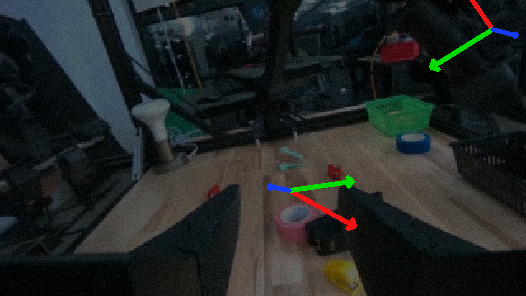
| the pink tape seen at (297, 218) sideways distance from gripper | Right: 27 millimetres. |
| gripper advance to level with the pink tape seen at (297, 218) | 213 millimetres. |
